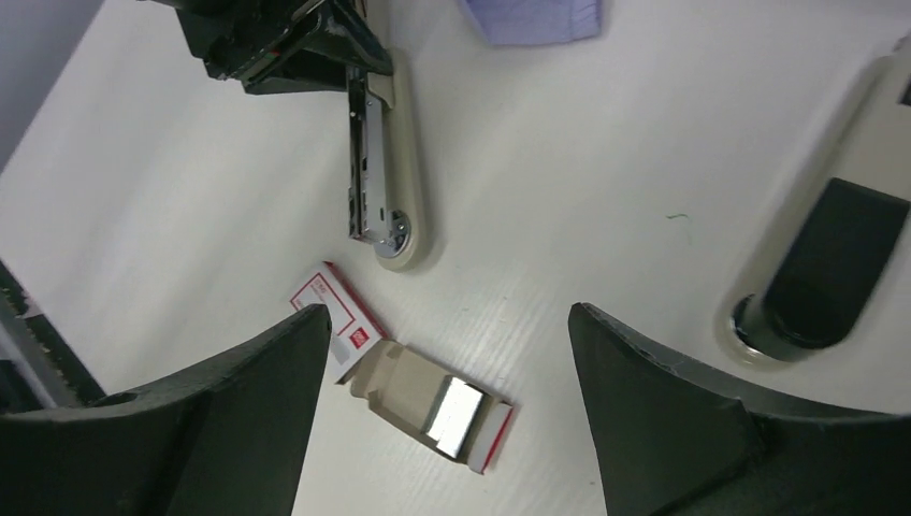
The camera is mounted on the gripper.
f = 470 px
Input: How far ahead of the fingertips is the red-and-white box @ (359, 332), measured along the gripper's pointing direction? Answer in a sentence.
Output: Measured along the approach axis, the fingertips are short of the red-and-white box @ (359, 332) by 0.056 metres.
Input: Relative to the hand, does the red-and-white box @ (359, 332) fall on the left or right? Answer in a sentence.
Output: Relative to my fingers, the red-and-white box @ (359, 332) is on my left.
